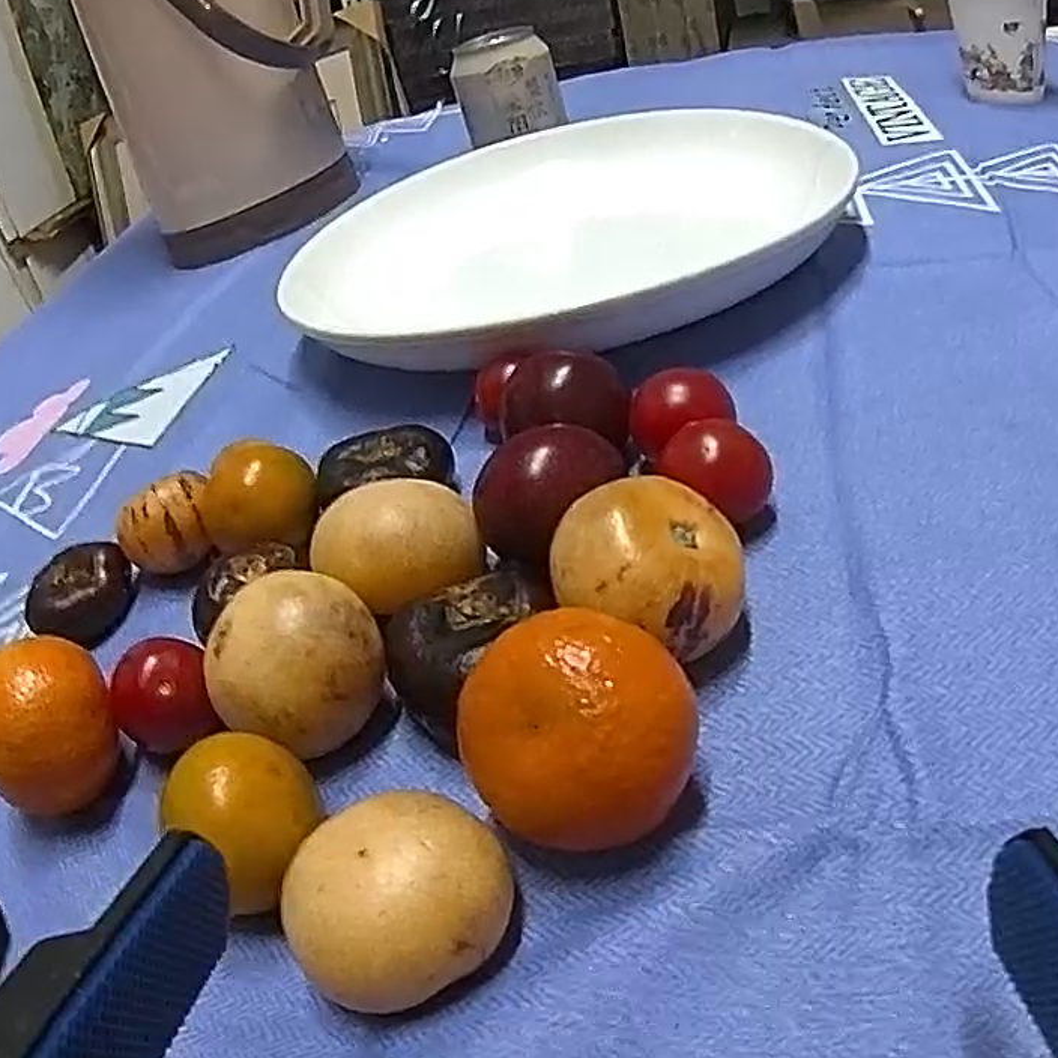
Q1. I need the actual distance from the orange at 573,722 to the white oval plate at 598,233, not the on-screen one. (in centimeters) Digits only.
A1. 32.1

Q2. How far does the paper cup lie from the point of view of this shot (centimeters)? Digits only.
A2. 44.5

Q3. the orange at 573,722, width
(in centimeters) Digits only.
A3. 4.4

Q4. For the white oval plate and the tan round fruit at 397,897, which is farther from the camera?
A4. white oval plate

